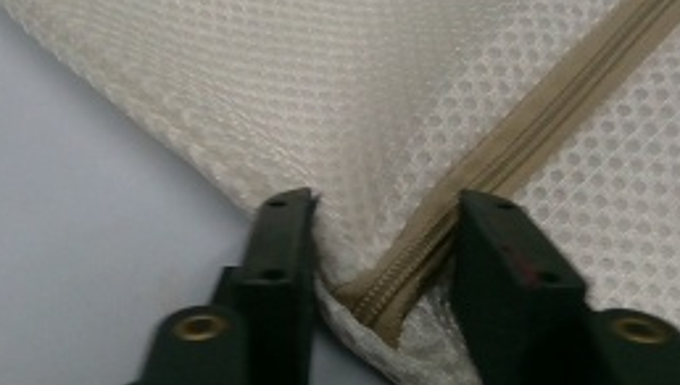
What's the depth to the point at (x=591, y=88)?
~11.5 cm
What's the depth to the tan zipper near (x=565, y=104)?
~11.2 cm
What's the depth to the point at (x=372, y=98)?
~11.7 cm
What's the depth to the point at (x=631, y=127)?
~11.4 cm
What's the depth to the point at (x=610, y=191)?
~10.7 cm
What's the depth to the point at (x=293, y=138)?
~11.1 cm
